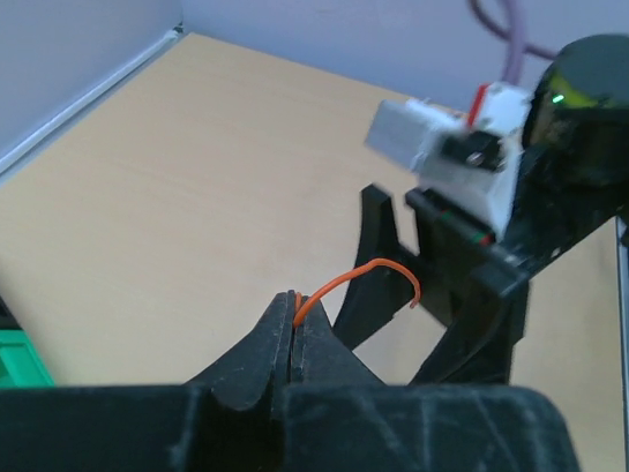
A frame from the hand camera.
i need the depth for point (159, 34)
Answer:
30.3 in.
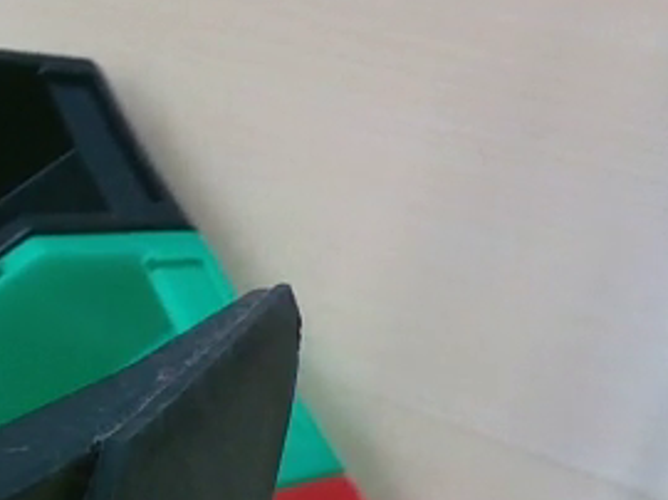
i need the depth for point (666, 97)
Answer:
14.8 in.
